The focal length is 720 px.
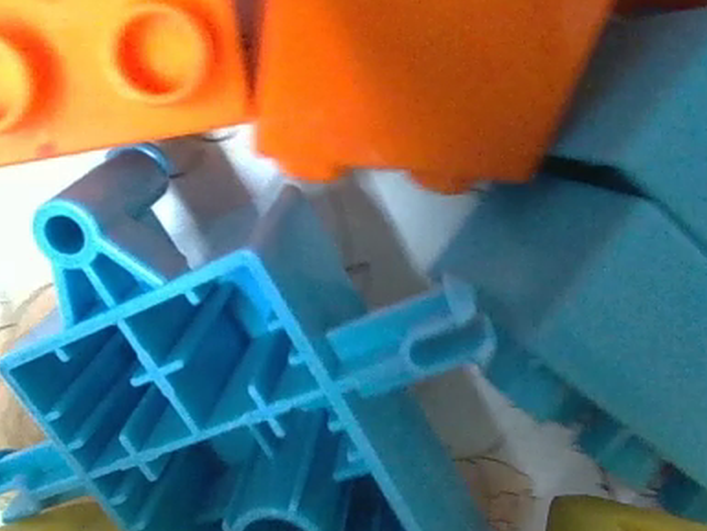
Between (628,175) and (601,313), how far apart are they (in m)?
0.014

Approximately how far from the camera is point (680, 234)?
0.240 feet

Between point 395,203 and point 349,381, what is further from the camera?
point 395,203

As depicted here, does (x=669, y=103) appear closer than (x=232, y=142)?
Yes

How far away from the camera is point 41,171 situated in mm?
86

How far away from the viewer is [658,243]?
7.3 cm

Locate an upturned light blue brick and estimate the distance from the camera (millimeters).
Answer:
(270, 447), 76 millimeters

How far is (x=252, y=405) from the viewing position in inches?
2.73

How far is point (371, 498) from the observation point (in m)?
0.082

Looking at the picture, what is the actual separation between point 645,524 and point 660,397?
0.016 meters

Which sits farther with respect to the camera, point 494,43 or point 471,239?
point 471,239

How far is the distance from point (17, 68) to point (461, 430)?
7.8 cm

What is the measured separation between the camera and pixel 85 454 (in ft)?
0.236

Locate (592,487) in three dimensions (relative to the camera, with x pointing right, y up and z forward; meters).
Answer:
(0.038, -0.036, 0.117)

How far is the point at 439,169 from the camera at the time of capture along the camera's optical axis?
0.075m

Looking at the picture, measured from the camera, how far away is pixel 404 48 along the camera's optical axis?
0.219 ft

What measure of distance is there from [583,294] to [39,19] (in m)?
0.057

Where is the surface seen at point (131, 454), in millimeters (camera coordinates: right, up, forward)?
(-22, -19, 72)
